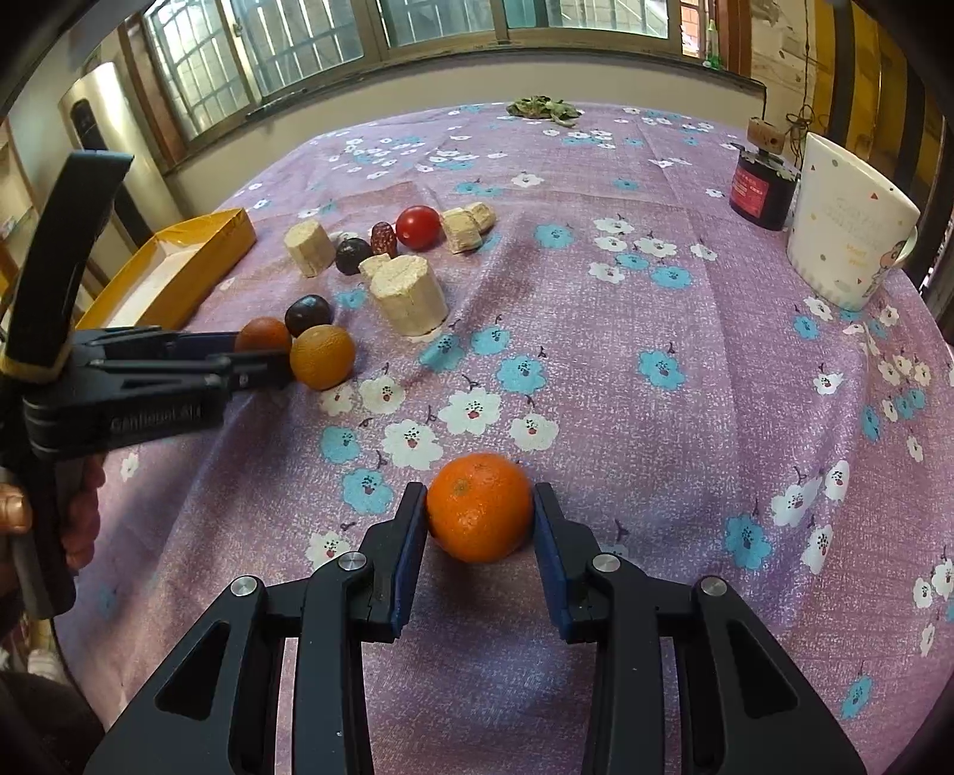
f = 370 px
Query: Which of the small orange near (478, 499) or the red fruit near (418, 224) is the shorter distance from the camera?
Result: small orange
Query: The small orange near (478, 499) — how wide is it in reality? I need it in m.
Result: 0.031
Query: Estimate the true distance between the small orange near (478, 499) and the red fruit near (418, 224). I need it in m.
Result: 0.179
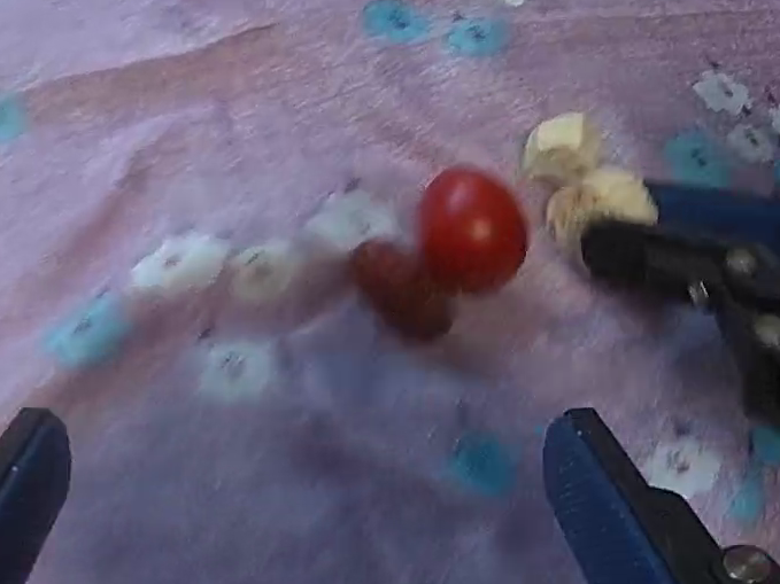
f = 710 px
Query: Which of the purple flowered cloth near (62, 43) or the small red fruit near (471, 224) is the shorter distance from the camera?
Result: small red fruit
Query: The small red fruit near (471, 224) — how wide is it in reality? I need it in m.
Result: 0.028
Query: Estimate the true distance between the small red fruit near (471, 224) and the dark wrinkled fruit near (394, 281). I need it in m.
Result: 0.024
